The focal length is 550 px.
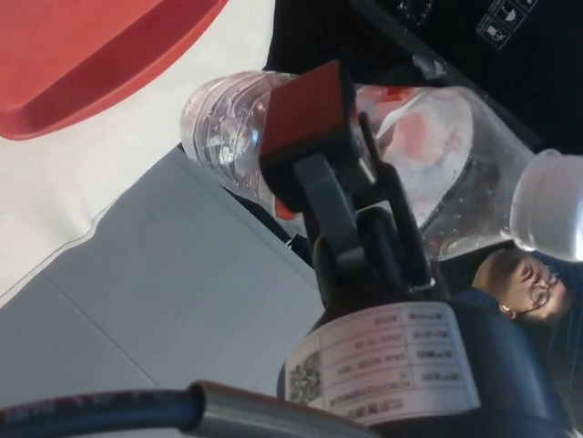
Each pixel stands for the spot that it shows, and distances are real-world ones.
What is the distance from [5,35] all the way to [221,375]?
2.810 feet

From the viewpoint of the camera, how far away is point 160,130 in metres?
0.595

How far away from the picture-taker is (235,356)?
1.103 metres

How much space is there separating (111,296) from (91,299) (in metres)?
0.040

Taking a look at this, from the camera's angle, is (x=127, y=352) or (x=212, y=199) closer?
(x=127, y=352)

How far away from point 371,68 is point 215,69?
1.265m

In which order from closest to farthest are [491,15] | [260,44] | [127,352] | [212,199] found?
[260,44], [127,352], [212,199], [491,15]

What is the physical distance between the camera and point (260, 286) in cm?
114.7

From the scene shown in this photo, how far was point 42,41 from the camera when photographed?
14.31 inches

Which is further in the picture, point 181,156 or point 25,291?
point 181,156

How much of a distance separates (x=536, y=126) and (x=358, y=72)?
1.860ft

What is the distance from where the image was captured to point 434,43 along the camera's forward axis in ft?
5.646

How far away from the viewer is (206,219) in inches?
47.02

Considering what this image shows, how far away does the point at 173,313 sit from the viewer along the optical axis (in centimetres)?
112.9

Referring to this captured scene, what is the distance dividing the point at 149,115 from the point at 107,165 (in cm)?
6.5

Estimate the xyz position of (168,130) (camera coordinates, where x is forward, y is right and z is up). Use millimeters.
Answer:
(611, -137, 108)

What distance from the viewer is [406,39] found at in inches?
66.86

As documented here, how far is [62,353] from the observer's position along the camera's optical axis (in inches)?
43.23

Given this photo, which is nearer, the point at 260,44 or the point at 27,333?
the point at 260,44

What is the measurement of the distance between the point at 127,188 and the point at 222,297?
1.790ft

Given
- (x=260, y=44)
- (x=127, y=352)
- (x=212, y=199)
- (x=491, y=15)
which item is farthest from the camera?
(x=491, y=15)

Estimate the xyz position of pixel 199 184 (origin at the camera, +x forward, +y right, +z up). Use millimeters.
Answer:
(1223, -209, 97)

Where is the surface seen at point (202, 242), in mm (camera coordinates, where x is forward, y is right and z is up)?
(1177, -193, -29)
